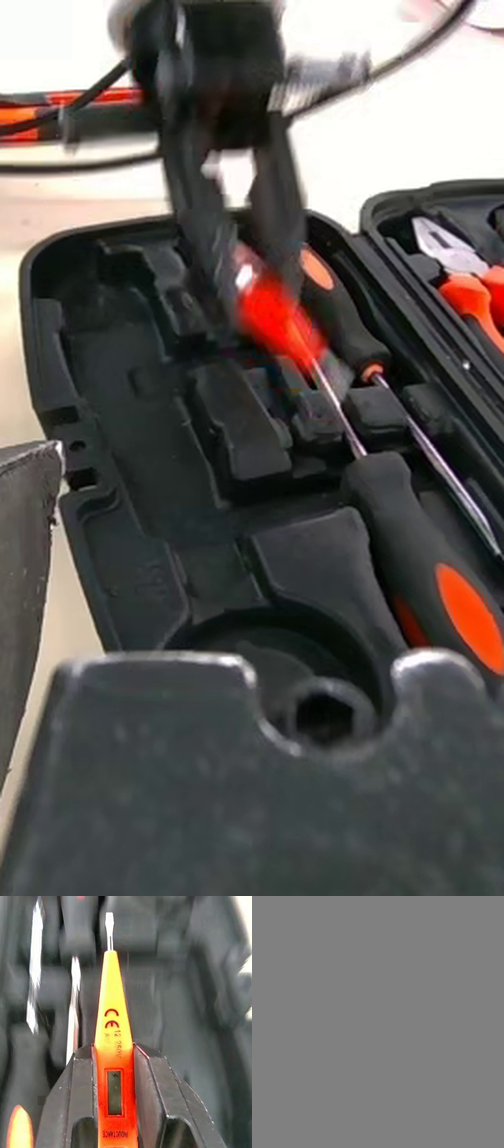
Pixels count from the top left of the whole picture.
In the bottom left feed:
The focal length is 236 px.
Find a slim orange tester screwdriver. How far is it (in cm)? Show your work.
Position in the image: (109, 1003)
Edge pixels: (94, 1043), (132, 1042)
Apparent size = sqrt((132 - 94)^2 + (1043 - 1042)^2) = 38 px
Real size: about 1.5 cm
Depth = focal length * real size / apparent size = 236 * 1.5 / 38 = 9.3 cm
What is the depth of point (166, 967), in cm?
14.0
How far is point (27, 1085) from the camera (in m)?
0.10
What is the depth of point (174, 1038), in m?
0.13
